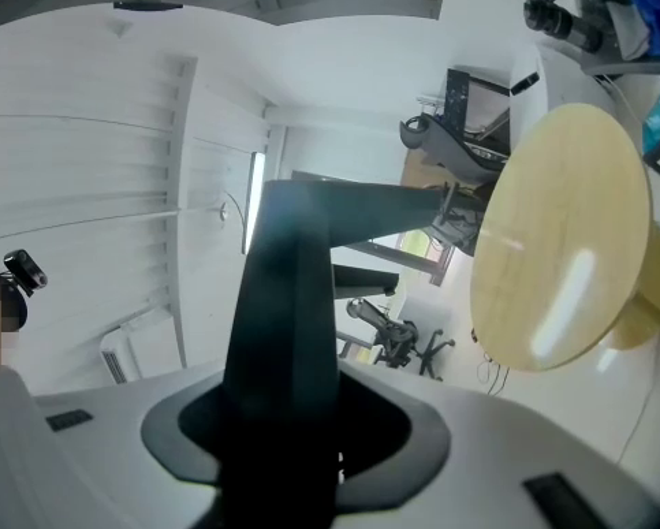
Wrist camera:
How far is the spot at (x=228, y=78) beyond the spot at (x=477, y=196) as seen from the camera in feet? Format: JSON

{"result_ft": 1.4}

Depth of the spot at (x=454, y=300) minus depth of the spot at (x=459, y=328) in feet? Format: JSON

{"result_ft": 1.2}

For my depth test, please say which of the spot at (x=215, y=306) and the spot at (x=335, y=86) is the farther object. Format: JSON

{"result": "spot at (x=215, y=306)"}

What distance separates the spot at (x=451, y=324) from the camera in feet? Format: JSON

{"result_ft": 6.4}

I need the actual distance from the spot at (x=215, y=306) to the spot at (x=451, y=324), not the on-screen one. (Unit: feet) Format: JSON

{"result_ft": 9.5}

how far is the spot at (x=228, y=78) from the spot at (x=477, y=196) in real life
(Unit: feet) Format: JSON

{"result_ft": 7.5}

